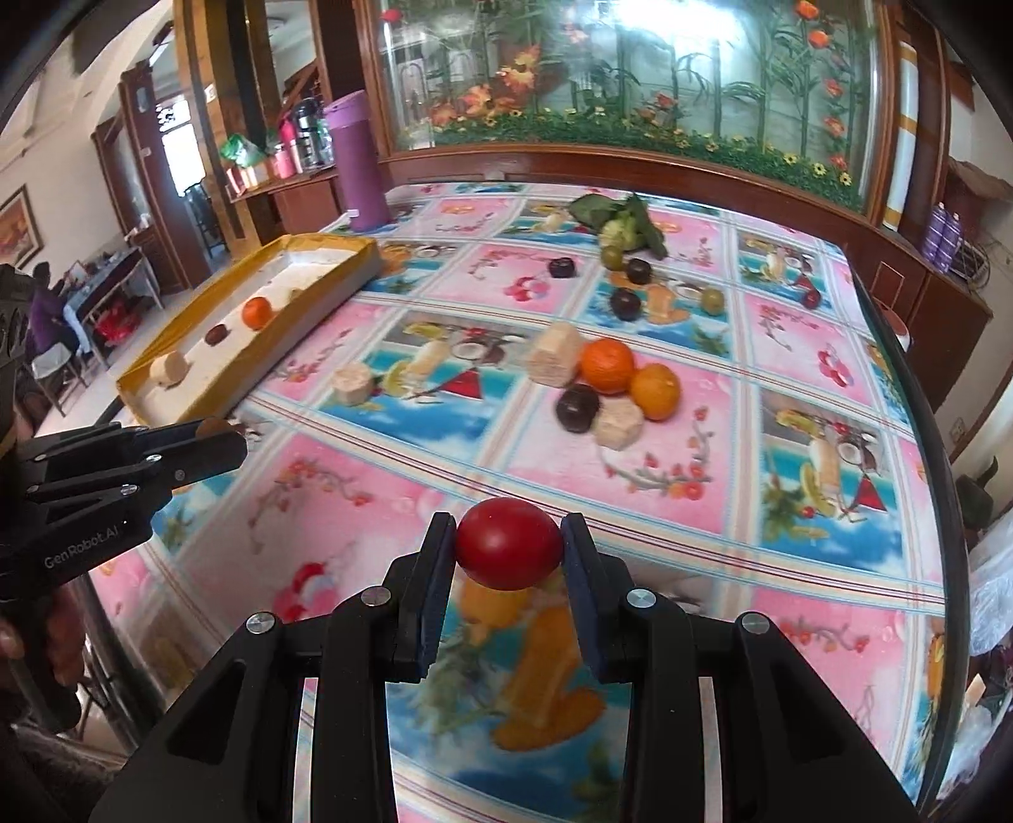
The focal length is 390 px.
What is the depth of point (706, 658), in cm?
6.2
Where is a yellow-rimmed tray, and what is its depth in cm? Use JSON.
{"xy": [314, 292], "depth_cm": 30.9}
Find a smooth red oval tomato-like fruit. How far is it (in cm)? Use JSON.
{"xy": [508, 541], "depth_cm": 10.7}
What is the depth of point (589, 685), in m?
0.132
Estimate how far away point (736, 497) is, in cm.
18.4
